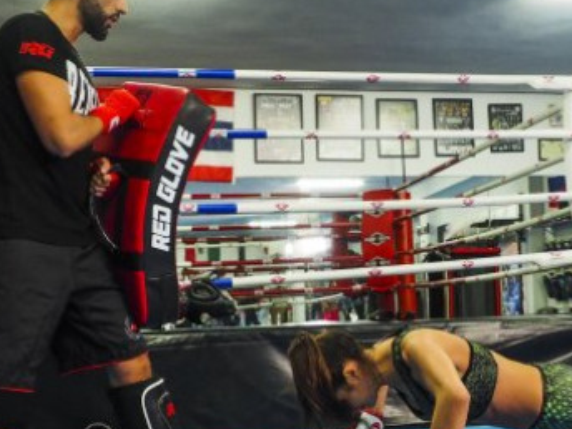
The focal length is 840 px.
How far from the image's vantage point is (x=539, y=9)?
6741mm

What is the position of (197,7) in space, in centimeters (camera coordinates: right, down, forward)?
(-68, -158, 645)

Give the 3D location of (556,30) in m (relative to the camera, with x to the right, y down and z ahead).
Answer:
(2.34, -1.59, 7.26)

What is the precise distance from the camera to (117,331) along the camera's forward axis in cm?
192

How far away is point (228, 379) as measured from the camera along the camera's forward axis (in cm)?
313

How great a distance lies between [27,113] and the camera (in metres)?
1.78

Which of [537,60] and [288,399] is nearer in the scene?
[288,399]

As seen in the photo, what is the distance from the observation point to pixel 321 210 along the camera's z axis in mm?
3031

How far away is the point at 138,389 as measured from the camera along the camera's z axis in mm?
1957

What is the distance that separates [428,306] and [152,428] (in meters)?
4.13

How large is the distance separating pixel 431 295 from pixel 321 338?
4761 mm

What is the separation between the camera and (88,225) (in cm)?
189

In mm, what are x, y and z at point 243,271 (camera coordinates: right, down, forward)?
(-433, 589, 8550)

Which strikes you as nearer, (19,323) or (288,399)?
(19,323)

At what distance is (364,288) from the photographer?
15.3 ft

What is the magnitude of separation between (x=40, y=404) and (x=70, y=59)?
160 centimetres

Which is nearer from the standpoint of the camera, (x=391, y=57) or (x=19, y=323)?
(x=19, y=323)

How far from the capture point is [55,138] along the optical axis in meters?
1.71

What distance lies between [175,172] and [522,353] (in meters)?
1.98

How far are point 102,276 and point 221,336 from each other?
1284 millimetres

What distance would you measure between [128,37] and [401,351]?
5658mm

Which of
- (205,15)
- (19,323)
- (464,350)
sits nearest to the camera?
(19,323)

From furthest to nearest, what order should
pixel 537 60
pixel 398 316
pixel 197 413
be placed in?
pixel 537 60 > pixel 398 316 > pixel 197 413
